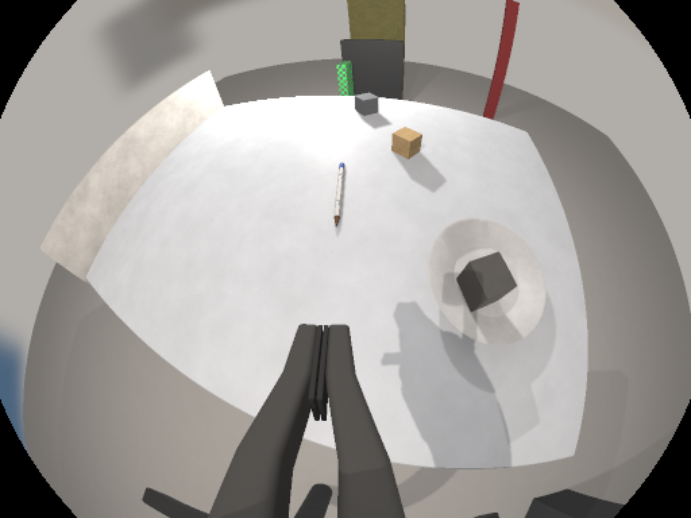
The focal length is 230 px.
Work out how far the cube near (x=406, y=142) is from the camera's viewpoint.
a. 24.3 inches
b. 14.8 inches
c. 40.0 inches
d. 9.0 inches
b

Work out how far the plate near (x=502, y=313) is from the camera's viewpoint.
a. 15.2 inches
b. 9.7 inches
c. 3.9 inches
d. 6.2 inches
b

Work out how far the pencil near (x=339, y=193) is from the camera's viewpoint.
a. 127.7 inches
b. 61.2 inches
c. 14.0 inches
d. 29.3 inches
c

Work out how far the block near (x=485, y=281) is from the camera's viewpoint.
a. 0.9 inches
b. 8.6 inches
c. 1.9 inches
d. 4.0 inches
b

Work out how far the surface at (x=162, y=227) is from the camera's viewpoint.
a. 10.2 inches
b. 15.1 inches
b

